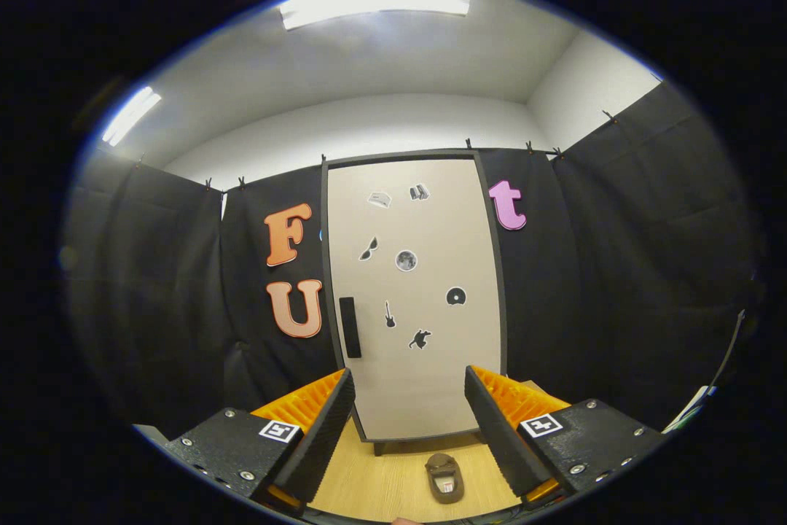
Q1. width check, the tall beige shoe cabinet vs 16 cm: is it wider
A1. yes

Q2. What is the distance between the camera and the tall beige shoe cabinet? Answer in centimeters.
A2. 47.3

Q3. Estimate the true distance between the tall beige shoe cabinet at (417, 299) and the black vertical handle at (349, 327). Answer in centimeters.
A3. 14.8

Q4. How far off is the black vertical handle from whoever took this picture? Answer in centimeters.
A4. 44.6

